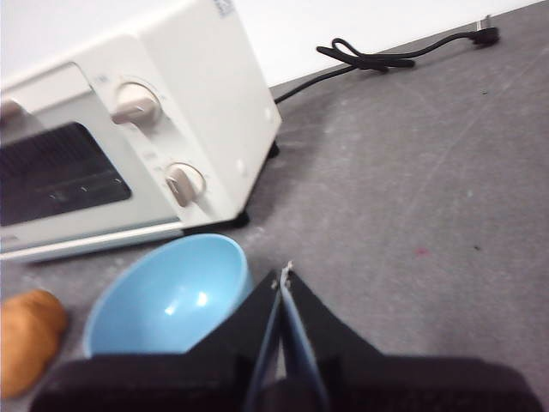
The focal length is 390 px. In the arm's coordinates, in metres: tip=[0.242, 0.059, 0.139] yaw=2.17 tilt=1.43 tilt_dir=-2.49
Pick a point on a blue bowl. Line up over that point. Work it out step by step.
Blue bowl: at (172, 298)
Where the gripper would land: below the picture
Gap right in the picture ~ -0.132 m
Gap up in the picture ~ 0.141 m
Picture right, in the arm's axes = (cos(yaw), sin(yaw)) = (cos(2.17), sin(2.17)) = (-0.564, 0.826)
Picture up, in the arm's axes = (-sin(yaw), cos(yaw)) = (-0.826, -0.564)
Move = gap right * picture right + gap up * picture up = -0.132 * (-0.564, 0.826) + 0.141 * (-0.826, -0.564) = (-0.042, -0.189) m
Goal = tip + move = (0.242, 0.059) + (-0.042, -0.189) = (0.200, -0.130) m
Length of the move = sqrt((-0.042)**2 + (-0.189)**2) = 0.194 m
Lined up to begin with (within 0.02 m)? 0.194 >= 0.02, so no
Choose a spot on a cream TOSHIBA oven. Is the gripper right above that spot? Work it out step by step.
Cream TOSHIBA oven: at (138, 137)
Where the gripper would land: below the picture
Gap right in the picture ~ -0.124 m
Gap up in the picture ~ 0.213 m
Picture right, in the arm's axes = (cos(yaw), sin(yaw)) = (cos(2.17), sin(2.17)) = (-0.564, 0.826)
Picture up, in the arm's axes = (-sin(yaw), cos(yaw)) = (-0.826, -0.564)
Move = gap right * picture right + gap up * picture up = -0.124 * (-0.564, 0.826) + 0.213 * (-0.826, -0.564) = (-0.106, -0.223) m
Goal = tip + move = (0.242, 0.059) + (-0.106, -0.223) = (0.136, -0.164) m
Length of the move = sqrt((-0.106)**2 + (-0.223)**2) = 0.247 m
Lined up (within 0.02 m)? 0.247 >= 0.02, so no
